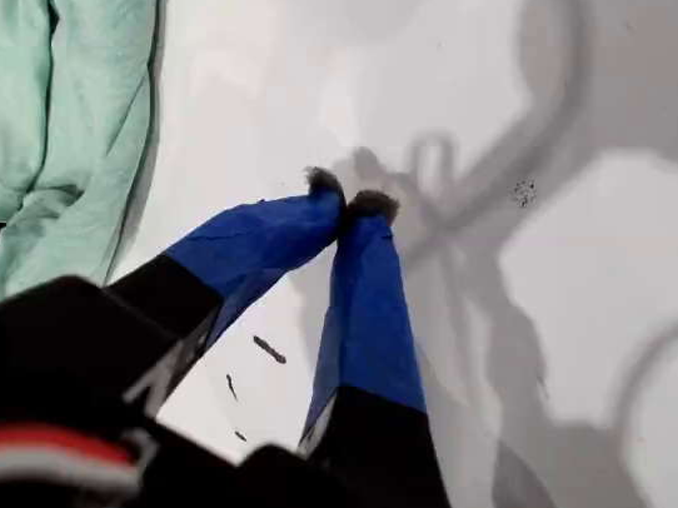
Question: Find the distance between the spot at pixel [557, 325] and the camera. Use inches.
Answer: About 5.7 in from the camera.

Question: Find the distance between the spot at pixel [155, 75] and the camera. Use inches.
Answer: About 8.5 in from the camera.

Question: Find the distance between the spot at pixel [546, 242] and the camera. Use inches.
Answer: About 5.5 in from the camera.

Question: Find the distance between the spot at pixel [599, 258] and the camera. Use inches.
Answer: About 5.3 in from the camera.

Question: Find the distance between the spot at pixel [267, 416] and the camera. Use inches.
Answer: About 8.5 in from the camera.

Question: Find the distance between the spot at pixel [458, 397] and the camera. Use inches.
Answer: About 6.5 in from the camera.

